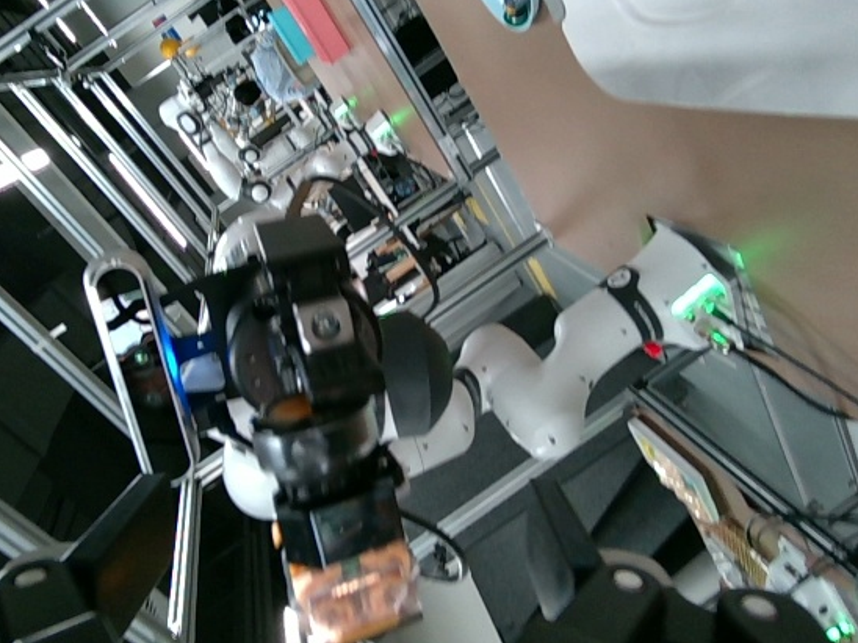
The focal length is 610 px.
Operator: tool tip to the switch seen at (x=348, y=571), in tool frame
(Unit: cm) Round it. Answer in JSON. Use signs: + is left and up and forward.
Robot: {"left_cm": 0, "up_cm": -2, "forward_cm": -1}
